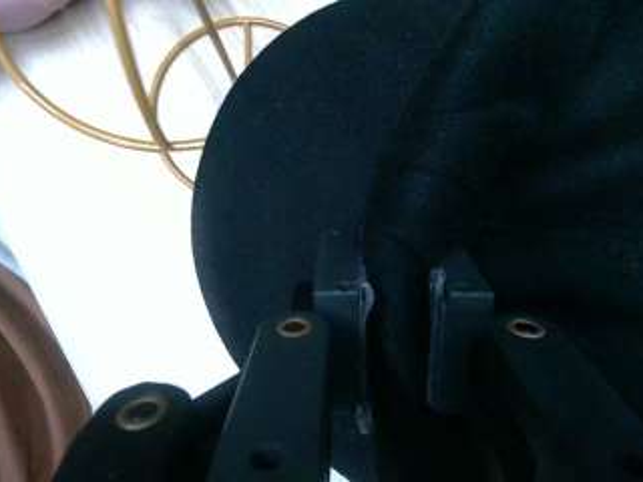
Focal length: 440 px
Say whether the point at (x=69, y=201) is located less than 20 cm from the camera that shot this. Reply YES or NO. NO.
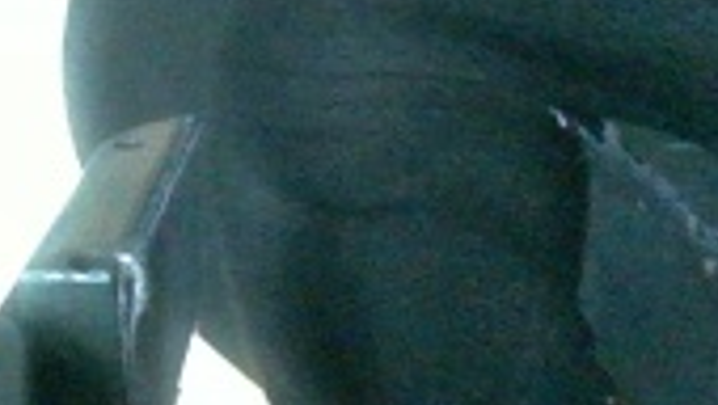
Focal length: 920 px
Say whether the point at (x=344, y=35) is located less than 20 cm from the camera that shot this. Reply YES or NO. YES.
